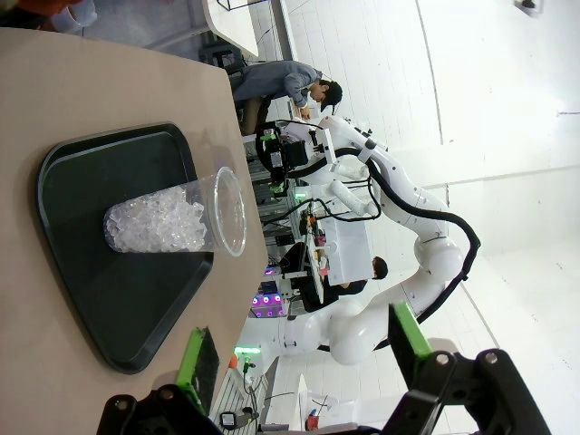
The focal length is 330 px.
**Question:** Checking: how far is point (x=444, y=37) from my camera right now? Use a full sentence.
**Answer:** Point (x=444, y=37) appears at a camera distance of 303.0 centimeters.

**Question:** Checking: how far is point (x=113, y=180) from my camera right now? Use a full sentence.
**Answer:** Point (x=113, y=180) appears at a camera distance of 35.0 centimeters.

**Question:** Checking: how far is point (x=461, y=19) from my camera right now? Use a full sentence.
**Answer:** Point (x=461, y=19) appears at a camera distance of 287.5 centimeters.

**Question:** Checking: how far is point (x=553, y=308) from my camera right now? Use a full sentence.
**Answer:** Point (x=553, y=308) appears at a camera distance of 262.6 centimeters.

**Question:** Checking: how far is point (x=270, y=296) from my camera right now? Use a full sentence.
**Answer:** Point (x=270, y=296) appears at a camera distance of 303.7 centimeters.

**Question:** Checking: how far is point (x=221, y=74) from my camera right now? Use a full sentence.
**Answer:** Point (x=221, y=74) appears at a camera distance of 76.7 centimeters.

